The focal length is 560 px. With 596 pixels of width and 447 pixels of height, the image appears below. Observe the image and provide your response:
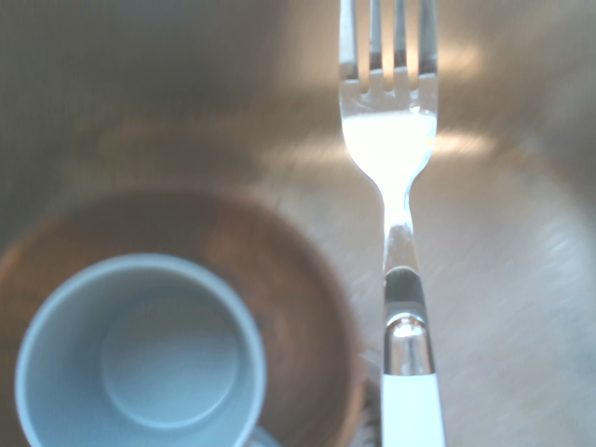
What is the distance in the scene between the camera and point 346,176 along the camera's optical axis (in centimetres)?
31.9

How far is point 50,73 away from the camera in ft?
0.963

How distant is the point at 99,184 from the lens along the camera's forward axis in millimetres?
315

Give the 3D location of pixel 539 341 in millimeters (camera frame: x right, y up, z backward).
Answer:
(130, -67, -308)

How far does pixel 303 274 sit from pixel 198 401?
8.2 cm

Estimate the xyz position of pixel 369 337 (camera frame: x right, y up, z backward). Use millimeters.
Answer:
(38, -65, -309)

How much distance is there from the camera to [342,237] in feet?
1.031

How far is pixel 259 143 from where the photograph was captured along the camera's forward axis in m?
0.320

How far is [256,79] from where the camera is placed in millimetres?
309

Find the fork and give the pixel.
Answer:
[396,171]

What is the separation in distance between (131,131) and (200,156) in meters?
0.040

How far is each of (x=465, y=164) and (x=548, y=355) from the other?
0.370 ft

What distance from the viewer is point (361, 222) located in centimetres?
31.5

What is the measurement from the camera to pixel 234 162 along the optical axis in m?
0.319

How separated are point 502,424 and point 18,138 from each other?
29.8cm
